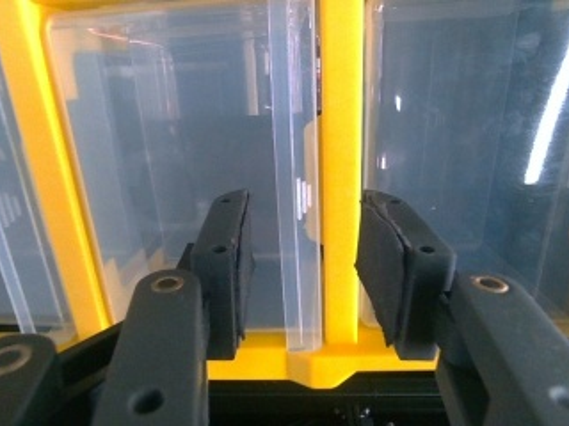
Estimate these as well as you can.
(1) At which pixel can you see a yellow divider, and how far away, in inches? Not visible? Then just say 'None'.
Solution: column 342, row 134, 4.6 inches
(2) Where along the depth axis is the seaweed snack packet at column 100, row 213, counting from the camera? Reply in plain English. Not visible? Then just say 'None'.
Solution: None
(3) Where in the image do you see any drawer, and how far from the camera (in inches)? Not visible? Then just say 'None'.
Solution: column 294, row 178, 4.7 inches
